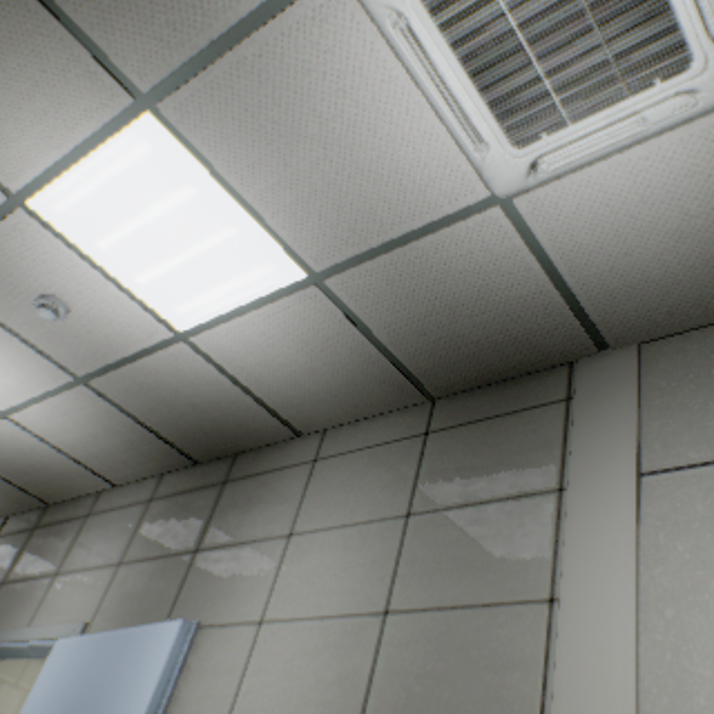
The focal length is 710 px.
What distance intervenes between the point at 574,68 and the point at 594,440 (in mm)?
1494

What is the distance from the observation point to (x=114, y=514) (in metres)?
5.44

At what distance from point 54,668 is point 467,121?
393cm

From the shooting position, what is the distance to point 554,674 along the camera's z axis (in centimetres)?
242

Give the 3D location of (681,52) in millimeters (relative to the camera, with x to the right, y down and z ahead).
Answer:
(993, -924, 2113)

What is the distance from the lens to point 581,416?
308cm

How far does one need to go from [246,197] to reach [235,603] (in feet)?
7.03

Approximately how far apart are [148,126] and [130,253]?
2.57ft

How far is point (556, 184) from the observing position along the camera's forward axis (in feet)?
8.65

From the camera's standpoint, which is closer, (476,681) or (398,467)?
(476,681)

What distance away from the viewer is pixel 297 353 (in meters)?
3.83

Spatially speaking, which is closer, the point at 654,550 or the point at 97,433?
the point at 654,550

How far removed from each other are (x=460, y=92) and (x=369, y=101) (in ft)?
1.17

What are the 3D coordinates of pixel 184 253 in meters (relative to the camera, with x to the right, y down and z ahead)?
(-0.79, -0.48, 3.46)

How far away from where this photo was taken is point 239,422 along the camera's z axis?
14.8ft

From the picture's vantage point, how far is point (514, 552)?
9.47 feet

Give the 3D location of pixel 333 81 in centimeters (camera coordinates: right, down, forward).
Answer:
(-7, -97, 257)

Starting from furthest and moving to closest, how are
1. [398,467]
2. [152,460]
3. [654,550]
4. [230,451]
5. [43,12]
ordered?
[152,460]
[230,451]
[398,467]
[43,12]
[654,550]

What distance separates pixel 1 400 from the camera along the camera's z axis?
16.5 ft

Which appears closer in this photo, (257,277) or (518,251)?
(518,251)

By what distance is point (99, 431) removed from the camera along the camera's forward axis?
506 cm

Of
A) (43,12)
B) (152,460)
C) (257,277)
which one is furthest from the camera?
(152,460)

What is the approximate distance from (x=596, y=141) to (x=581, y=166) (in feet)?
0.46
